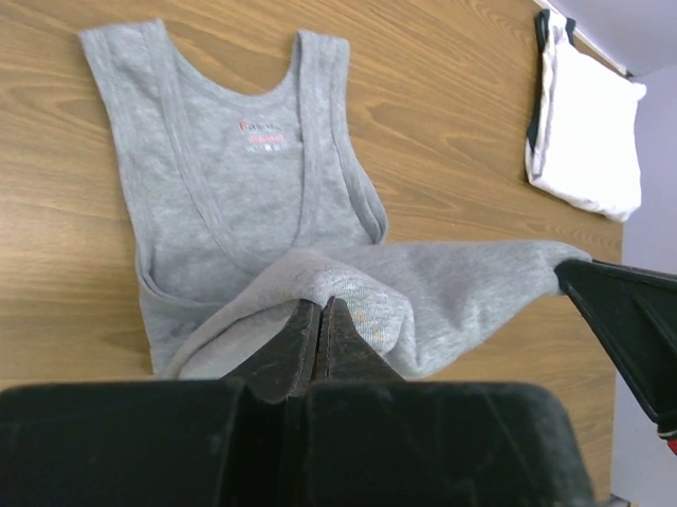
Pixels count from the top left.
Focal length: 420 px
Measured from the camera, the spot at 237,331 is 0.189 m away.
The range from the camera to the spot at 586,120 is 0.555 m.
Measured from the camera, the closer of the spot at 313,359 and the spot at 196,279 is the spot at 313,359.
The range from the camera to the spot at 661,147 is 0.686 m.
Measured from the camera, the spot at 88,334 is 0.263 m away.
The spot at 16,199 lies at roughly 0.243 m from the camera.
